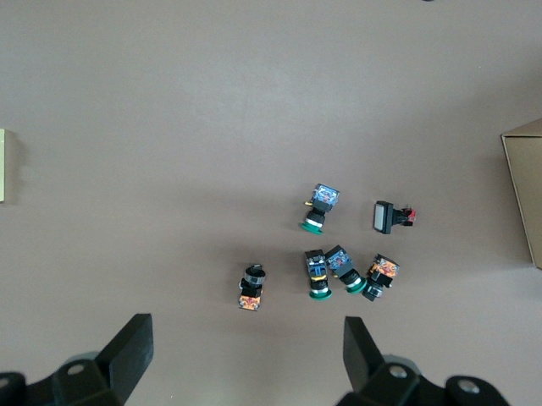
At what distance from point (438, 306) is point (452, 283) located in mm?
49

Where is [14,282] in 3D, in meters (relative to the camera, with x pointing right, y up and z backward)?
(-0.453, -0.137, -0.569)

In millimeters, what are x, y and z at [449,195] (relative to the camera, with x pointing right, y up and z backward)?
(297, 14, -549)

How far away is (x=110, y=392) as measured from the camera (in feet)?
0.306

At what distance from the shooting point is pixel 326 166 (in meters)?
0.538

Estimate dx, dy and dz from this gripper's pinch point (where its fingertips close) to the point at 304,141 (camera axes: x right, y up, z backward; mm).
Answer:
(61, 161, -366)

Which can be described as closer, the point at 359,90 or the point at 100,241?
the point at 359,90

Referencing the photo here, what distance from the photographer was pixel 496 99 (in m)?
0.521

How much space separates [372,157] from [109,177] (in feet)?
1.420

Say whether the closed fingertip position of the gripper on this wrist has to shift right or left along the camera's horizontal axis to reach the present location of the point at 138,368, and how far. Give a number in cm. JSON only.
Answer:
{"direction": "left", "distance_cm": 4.4}

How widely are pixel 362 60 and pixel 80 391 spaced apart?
535 millimetres

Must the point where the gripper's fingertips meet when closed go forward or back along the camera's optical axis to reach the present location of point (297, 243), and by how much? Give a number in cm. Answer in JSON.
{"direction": "forward", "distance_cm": 39.7}

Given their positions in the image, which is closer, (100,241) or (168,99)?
(168,99)

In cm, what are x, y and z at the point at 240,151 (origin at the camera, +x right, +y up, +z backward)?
(-5.2, 8.5, -53.2)

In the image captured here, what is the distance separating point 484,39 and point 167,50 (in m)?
0.493

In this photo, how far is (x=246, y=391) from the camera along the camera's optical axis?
24.17 inches

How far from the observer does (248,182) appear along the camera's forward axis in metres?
0.541

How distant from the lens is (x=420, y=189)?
546 mm

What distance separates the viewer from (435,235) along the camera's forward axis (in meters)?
0.561

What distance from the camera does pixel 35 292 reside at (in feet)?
1.881

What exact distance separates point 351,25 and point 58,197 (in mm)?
548

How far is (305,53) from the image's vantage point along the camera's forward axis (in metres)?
0.505

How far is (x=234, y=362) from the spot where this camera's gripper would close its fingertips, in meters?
0.500

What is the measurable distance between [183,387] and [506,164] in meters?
0.697

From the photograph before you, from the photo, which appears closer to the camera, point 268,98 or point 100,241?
point 268,98
